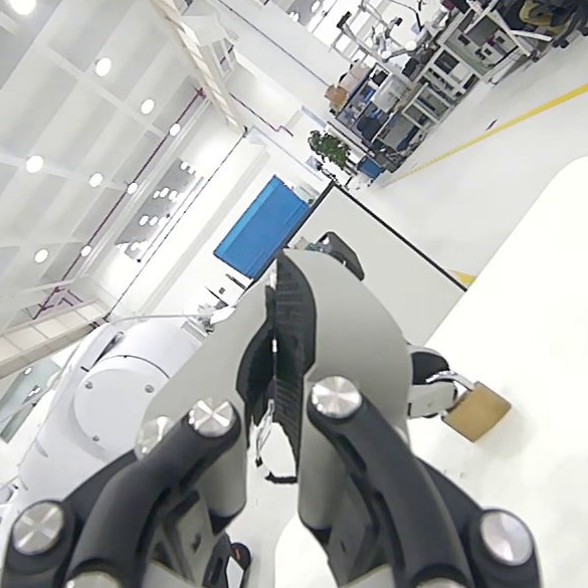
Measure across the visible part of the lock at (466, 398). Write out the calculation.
True size: about 4.1 cm
Edges: (448, 424), (478, 381)
Apparent size = sqrt((478 - 448)^2 + (424 - 381)^2) = 52 px
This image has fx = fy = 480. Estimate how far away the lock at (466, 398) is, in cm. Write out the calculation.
Distance from the camera = focal length * true size / apparent size = 480 * 4.1 / 52 = 37.8 cm
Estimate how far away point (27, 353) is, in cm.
630.3
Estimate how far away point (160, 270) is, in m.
6.586
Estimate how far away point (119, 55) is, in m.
5.471
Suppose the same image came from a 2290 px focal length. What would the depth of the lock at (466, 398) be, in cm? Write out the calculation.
Distance from the camera = focal length * true size / apparent size = 2290 * 4.1 / 52 = 180.6 cm
